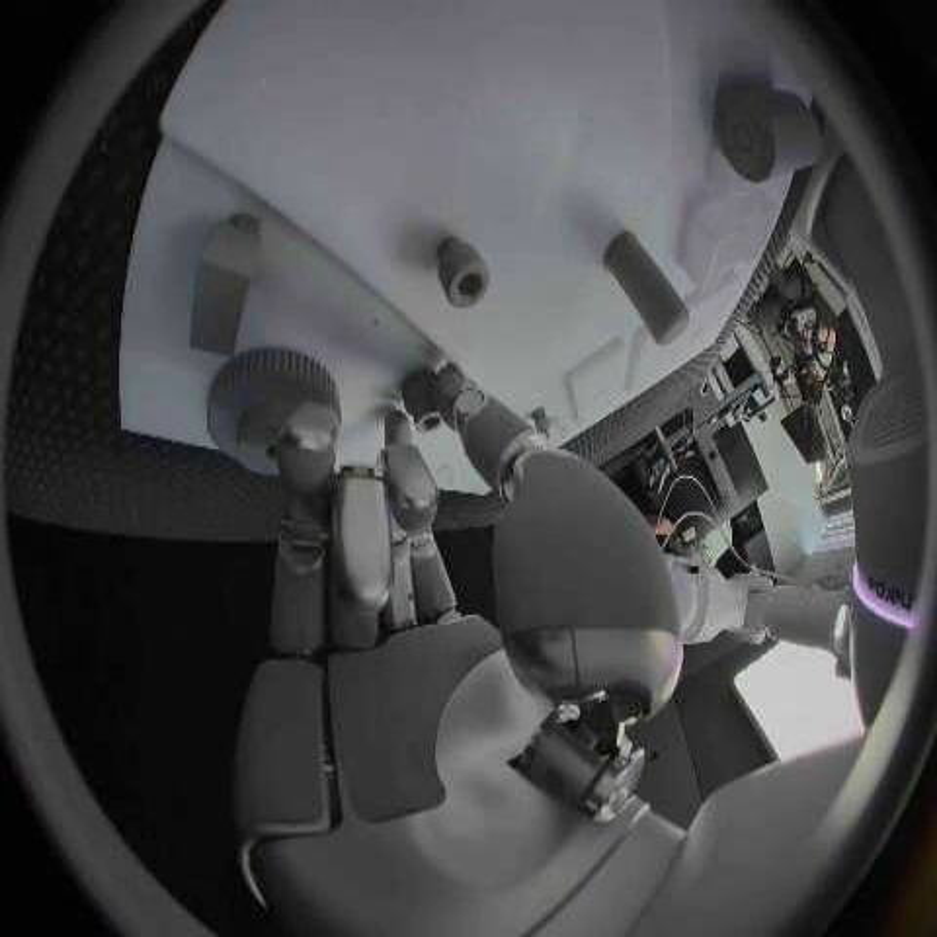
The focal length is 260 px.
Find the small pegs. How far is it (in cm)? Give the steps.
Position in the image: (461, 270)
Edge pixels: (462, 241), (462, 307)
Size in the image = 307 - 241 = 66 px
Real size ≈ 1.6 cm
Depth = focal length * real size / size in the image = 260 * 1.6 / 66 = 6.3 cm
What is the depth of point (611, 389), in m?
0.239
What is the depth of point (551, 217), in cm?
6.9
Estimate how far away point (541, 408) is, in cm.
21.7
